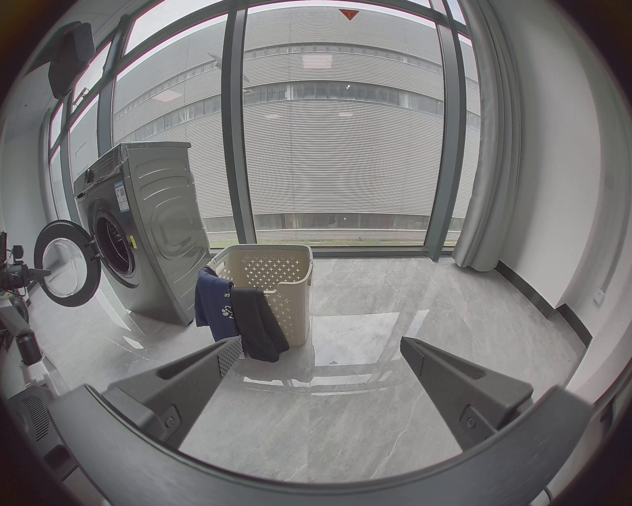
> distance from camera to the point at (340, 149) in metres?
about 1.021 m
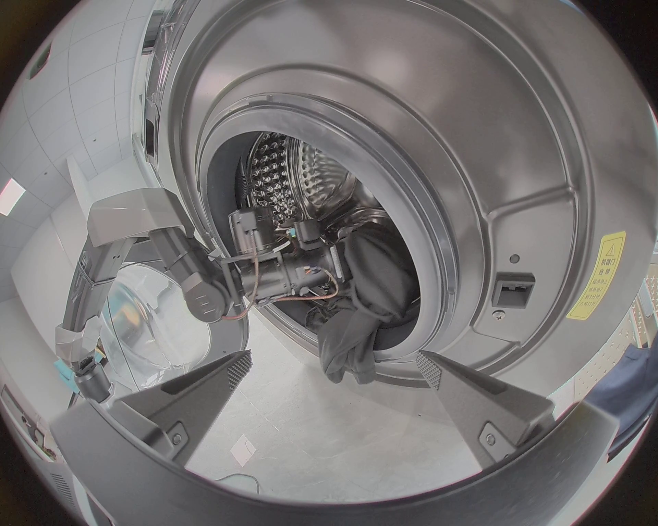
> distance from camera to the point at (228, 210) in metres?
about 0.241 m
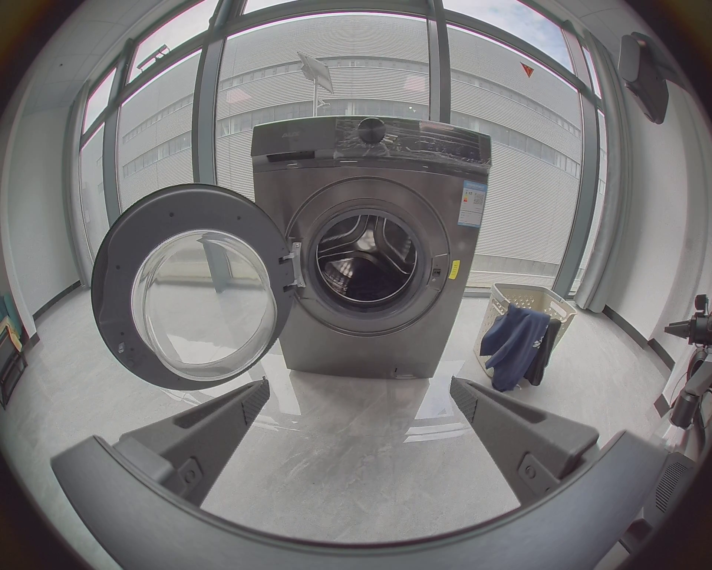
> distance from camera to the point at (245, 164) in metres?
about 1.056 m
